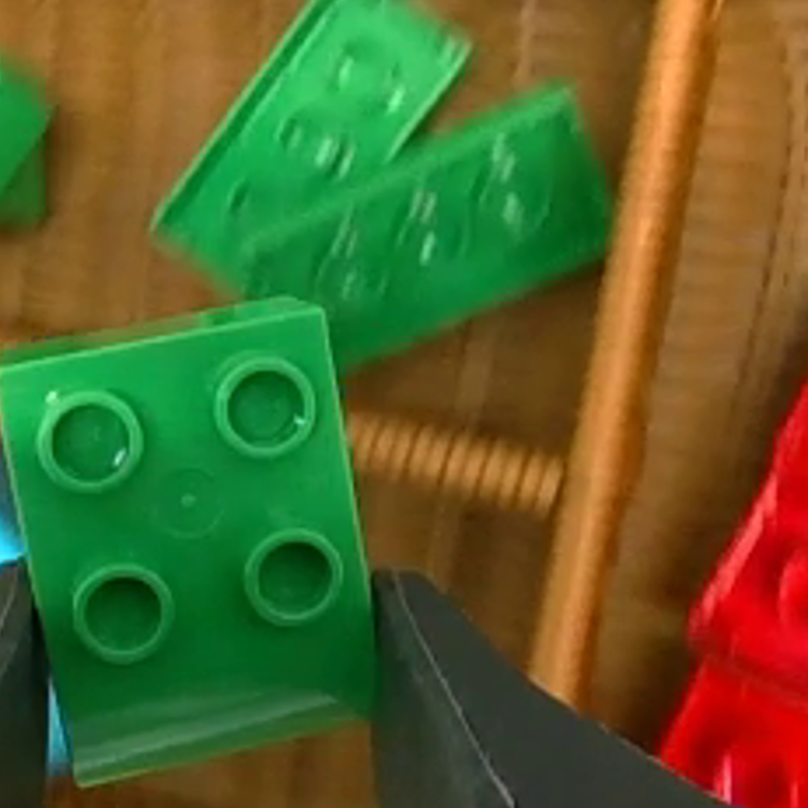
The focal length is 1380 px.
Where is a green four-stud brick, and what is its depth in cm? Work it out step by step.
Pixel: (187, 533)
Endpoints: (154, 327), (232, 754)
Apparent span = √((232 - 154)² + (754 - 327)²) = 434 px
Physical span ≈ 4.4 cm
Distance from the camera = focal length × physical span / apparent span = 1380 × 4.4 / 434 = 14.0 cm
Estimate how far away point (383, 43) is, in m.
0.263
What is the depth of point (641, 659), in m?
0.248
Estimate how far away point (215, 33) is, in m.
0.287
